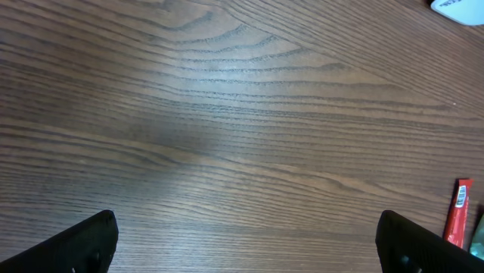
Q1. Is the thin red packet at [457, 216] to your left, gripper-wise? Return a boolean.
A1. False

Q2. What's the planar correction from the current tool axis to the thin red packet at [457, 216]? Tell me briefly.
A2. Move the gripper 331 mm right and 202 mm down.

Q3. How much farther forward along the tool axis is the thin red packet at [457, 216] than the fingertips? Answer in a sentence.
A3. The gripper's remaining advance to be level with the thin red packet at [457, 216] is 213 mm.

